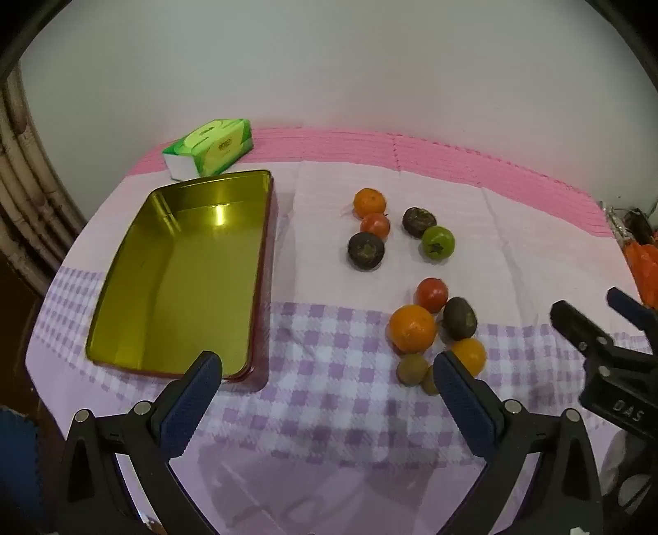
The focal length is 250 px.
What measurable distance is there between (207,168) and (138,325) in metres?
0.25

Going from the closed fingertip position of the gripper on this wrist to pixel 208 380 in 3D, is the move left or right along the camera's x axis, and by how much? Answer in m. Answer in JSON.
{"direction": "left", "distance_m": 0.048}

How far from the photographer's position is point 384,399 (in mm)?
183

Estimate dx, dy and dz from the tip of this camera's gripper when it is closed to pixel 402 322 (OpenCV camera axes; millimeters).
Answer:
(58, -2, 59)

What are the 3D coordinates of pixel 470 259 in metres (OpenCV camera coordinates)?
(0.167, -0.024, 0.263)

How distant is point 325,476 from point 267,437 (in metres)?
0.06

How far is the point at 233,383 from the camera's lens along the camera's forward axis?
0.494 feet

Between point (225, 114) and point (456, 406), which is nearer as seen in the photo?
point (456, 406)

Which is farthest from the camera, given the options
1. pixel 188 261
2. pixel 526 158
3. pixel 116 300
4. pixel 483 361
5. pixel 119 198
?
pixel 526 158

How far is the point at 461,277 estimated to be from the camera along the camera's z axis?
0.25 m

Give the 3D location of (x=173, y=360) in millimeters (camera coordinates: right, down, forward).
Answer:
(-143, 75, 197)

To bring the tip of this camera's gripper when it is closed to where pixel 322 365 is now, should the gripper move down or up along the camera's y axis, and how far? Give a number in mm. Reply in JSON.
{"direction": "down", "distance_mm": 35}

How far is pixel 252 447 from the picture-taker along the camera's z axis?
16.0cm

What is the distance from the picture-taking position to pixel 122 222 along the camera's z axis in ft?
1.01

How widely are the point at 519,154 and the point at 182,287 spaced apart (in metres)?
0.67

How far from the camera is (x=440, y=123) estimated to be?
1.300 feet

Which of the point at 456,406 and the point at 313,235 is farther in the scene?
the point at 313,235

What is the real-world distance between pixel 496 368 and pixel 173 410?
250 millimetres

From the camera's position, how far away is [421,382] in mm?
183

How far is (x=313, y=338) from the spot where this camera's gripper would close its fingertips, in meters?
0.08

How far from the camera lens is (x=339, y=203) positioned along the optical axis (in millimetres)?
310

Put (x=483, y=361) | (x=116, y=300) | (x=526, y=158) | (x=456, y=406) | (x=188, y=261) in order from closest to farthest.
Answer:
(x=456, y=406)
(x=483, y=361)
(x=116, y=300)
(x=188, y=261)
(x=526, y=158)

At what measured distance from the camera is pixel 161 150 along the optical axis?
0.45 m

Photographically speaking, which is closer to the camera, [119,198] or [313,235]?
[313,235]

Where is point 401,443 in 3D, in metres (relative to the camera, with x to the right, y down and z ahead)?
(0.058, 0.128, 0.162)

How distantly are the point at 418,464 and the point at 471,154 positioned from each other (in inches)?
20.76

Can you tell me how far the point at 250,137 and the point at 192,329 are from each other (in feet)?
1.13
